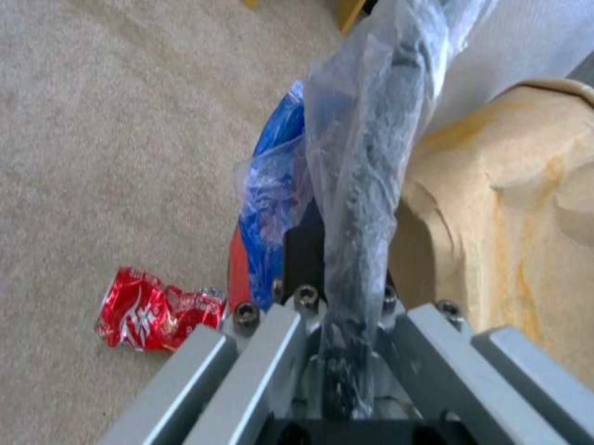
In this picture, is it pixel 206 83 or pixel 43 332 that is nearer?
pixel 43 332

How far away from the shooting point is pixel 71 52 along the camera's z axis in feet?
1.366

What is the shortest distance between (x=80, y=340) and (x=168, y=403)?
0.317 meters

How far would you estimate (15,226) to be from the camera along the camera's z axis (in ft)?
1.020

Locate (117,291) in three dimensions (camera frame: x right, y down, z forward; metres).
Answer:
(-0.176, 0.053, 0.297)

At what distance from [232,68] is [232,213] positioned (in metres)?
0.252

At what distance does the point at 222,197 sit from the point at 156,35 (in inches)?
9.76

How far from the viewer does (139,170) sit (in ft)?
1.348

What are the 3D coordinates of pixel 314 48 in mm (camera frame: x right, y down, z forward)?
(48, -349, 819)

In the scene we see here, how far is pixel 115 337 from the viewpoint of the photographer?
29.2 cm

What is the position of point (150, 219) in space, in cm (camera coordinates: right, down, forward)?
(-19.0, -0.1, 39.5)

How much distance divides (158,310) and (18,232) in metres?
0.154

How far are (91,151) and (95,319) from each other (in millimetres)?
164

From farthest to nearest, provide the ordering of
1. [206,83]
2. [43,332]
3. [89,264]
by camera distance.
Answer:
[206,83] > [89,264] > [43,332]

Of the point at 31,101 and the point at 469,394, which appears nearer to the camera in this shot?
the point at 469,394

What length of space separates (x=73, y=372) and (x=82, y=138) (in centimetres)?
21.7

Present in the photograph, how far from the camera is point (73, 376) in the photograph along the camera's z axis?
0.294m

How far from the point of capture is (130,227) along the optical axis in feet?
1.232

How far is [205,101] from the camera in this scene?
0.525m

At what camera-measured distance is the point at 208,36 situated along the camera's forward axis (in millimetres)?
590

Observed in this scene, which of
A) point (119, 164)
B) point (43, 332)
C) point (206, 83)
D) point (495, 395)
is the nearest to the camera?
point (495, 395)

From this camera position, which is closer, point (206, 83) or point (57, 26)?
point (57, 26)

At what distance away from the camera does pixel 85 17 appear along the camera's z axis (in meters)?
0.448
